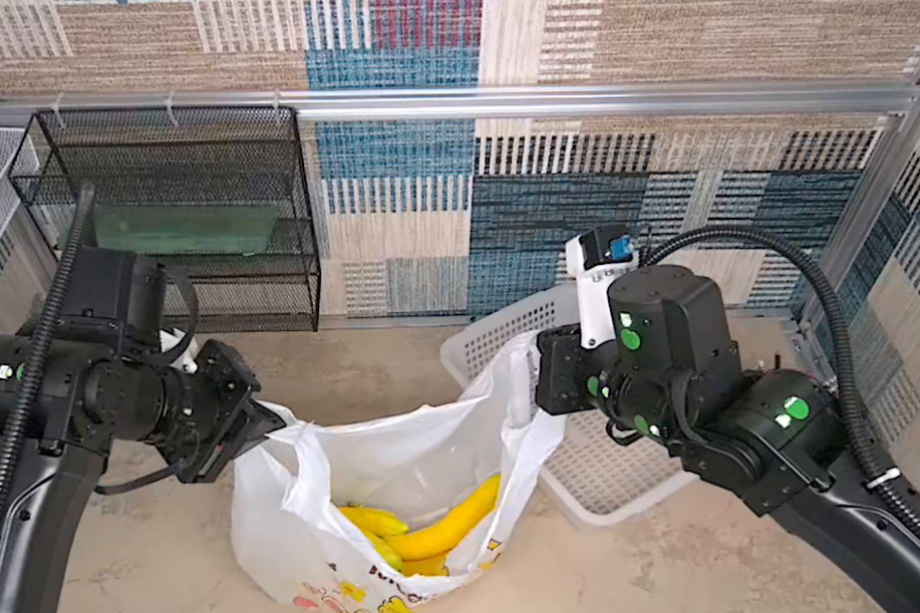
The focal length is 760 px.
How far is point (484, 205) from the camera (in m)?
1.120
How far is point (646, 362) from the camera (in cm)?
50.5
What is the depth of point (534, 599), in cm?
93.5
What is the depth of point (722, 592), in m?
0.946
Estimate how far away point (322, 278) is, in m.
1.186
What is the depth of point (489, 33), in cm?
91.2
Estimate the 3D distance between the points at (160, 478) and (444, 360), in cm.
56.9
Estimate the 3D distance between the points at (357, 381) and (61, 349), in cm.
72.7
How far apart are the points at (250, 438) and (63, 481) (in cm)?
20.4
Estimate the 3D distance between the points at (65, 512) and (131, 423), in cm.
7.4
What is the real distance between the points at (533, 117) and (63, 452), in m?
0.787
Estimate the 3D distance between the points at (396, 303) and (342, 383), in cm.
17.0
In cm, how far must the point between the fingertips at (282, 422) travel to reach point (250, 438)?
6.5
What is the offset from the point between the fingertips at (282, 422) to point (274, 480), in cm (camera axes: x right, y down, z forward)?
-1.6, 5.6, 4.5
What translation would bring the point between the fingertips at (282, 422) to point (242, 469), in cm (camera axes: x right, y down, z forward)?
-4.7, 4.6, 4.8
